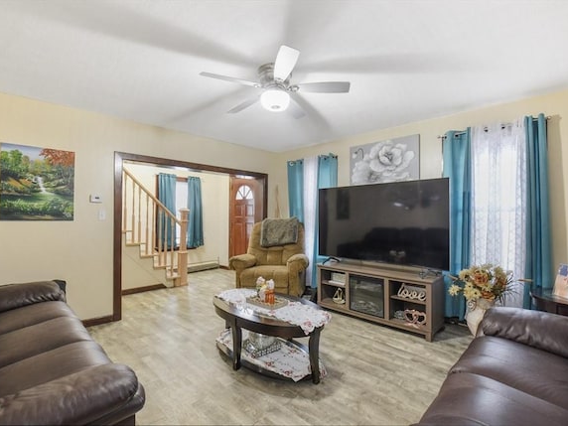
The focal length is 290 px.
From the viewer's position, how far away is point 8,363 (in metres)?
1.58

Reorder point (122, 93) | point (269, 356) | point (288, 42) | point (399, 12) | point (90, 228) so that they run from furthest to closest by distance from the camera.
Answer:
point (90, 228) → point (122, 93) → point (269, 356) → point (288, 42) → point (399, 12)

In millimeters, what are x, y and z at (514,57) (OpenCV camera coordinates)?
(1694, -1143, 2077)

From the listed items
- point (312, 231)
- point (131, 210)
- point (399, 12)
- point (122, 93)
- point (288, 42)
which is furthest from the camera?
point (131, 210)

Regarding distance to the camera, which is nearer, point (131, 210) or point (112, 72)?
point (112, 72)

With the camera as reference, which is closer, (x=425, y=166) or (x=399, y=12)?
(x=399, y=12)

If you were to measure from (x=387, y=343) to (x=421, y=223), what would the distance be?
4.21 feet

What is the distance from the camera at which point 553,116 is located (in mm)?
2639

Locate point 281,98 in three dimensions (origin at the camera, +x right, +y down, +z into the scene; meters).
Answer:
(-0.02, -0.86, 2.18)

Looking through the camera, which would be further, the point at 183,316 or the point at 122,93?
the point at 183,316

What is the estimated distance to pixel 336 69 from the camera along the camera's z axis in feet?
7.48

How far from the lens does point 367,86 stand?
8.52ft

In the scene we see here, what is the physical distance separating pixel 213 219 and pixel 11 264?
4.05m

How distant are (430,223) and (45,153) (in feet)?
13.4

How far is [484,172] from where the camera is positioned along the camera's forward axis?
299 cm

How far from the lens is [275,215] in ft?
16.9

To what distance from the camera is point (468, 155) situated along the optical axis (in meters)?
3.07

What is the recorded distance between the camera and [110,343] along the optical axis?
2.84 meters

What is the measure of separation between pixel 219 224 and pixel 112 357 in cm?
436

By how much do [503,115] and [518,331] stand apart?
221cm

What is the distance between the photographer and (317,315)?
217cm

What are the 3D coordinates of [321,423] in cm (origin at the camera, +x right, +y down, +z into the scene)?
(22, 123, 169)

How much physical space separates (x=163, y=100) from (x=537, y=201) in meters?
3.72
